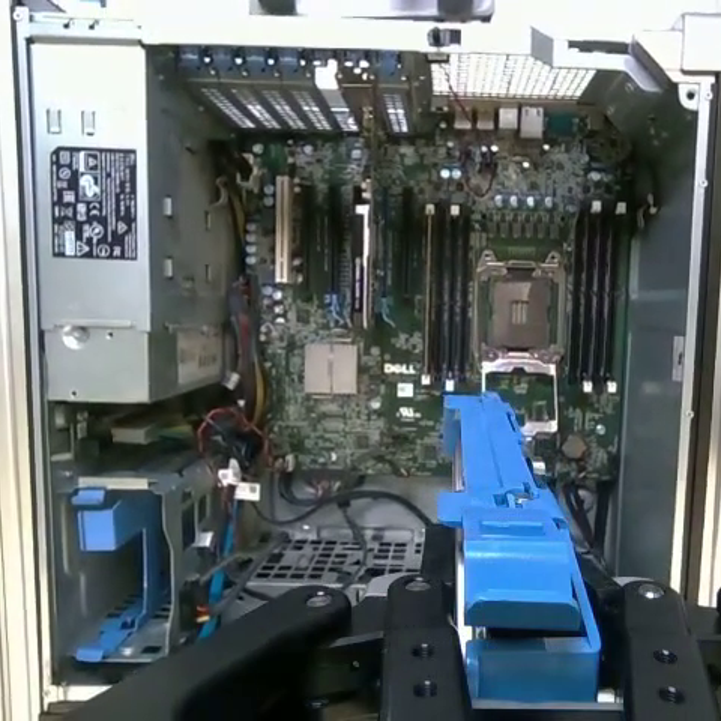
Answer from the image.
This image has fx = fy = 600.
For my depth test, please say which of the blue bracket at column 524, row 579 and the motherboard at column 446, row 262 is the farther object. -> The motherboard
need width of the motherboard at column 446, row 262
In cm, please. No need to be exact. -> 31 cm
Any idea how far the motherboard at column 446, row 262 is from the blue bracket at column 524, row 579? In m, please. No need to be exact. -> 0.41 m
